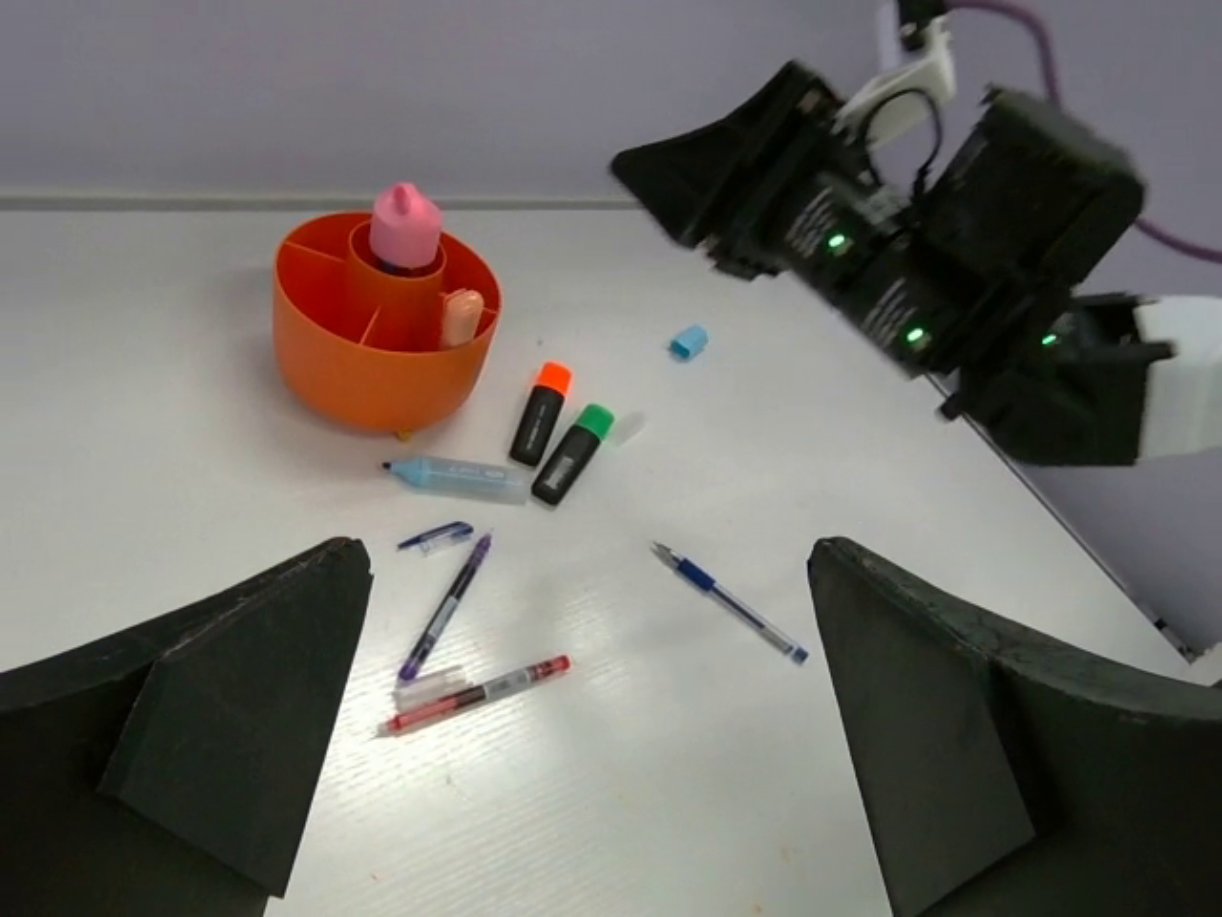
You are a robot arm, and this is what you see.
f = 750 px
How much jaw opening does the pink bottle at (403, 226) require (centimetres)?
4.3 centimetres wide.
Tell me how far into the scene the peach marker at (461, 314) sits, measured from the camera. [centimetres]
Approximately 49.4 centimetres.
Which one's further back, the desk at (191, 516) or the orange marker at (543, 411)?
The orange marker, I'd say.
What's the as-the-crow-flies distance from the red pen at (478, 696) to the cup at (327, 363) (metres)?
I get 0.223 metres.
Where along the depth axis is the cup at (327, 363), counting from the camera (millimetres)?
Its depth is about 463 millimetres.
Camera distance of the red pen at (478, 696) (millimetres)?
It's 428 millimetres away.
